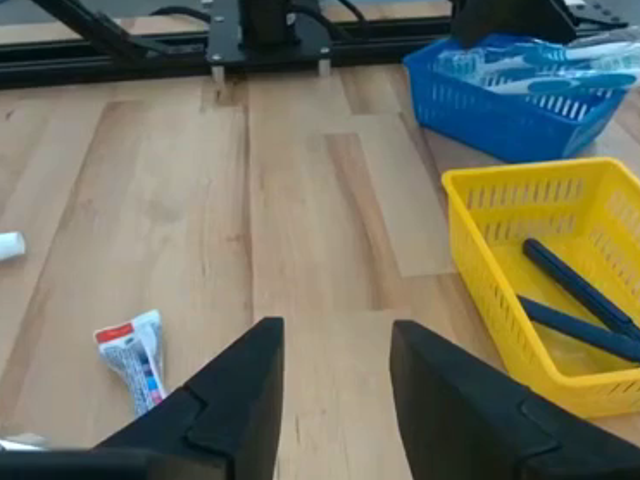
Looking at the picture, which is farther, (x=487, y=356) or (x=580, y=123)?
(x=580, y=123)

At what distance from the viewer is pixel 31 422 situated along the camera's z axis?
27.3 centimetres

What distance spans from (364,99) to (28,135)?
305 mm

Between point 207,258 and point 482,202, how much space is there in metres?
0.178

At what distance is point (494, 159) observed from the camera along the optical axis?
45.2cm

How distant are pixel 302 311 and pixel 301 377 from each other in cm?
4.6

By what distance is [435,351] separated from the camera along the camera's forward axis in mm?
90

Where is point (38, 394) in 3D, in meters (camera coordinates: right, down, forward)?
(-0.147, 0.081, 0.285)

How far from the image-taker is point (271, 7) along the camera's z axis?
1.777ft

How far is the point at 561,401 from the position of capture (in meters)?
0.248

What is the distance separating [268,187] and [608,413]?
26.4cm

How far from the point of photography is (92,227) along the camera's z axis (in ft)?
1.273

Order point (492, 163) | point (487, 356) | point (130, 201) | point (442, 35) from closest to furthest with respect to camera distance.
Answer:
point (487, 356)
point (130, 201)
point (492, 163)
point (442, 35)

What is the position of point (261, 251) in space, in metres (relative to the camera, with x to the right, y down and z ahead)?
(-0.039, 0.007, 0.370)

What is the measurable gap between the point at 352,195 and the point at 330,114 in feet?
0.402

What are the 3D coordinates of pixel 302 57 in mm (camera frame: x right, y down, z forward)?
(-18, -180, 554)

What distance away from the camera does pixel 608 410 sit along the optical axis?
0.879 ft

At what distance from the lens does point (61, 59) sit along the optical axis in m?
0.563

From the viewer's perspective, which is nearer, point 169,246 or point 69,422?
point 69,422

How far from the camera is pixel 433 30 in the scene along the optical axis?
0.619 meters

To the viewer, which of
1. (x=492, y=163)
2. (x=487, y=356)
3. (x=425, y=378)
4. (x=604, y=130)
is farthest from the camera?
(x=604, y=130)

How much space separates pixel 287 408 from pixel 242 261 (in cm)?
11.3

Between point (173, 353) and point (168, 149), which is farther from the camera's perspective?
point (168, 149)
